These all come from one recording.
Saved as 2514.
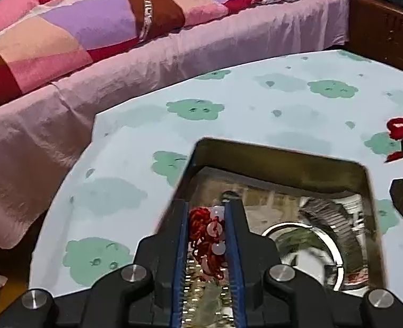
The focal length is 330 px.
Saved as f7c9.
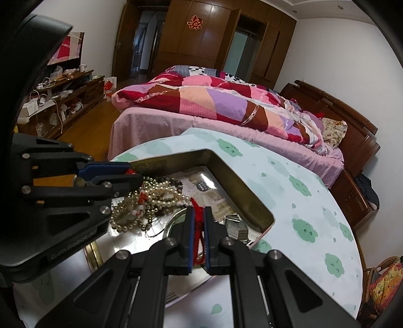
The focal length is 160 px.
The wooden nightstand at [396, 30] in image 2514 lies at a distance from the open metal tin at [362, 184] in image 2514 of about 1.53 m.
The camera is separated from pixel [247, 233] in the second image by 0.18 m.
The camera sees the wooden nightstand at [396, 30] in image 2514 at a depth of 1.33 m.
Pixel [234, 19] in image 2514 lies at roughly 1.08 m from the camera.
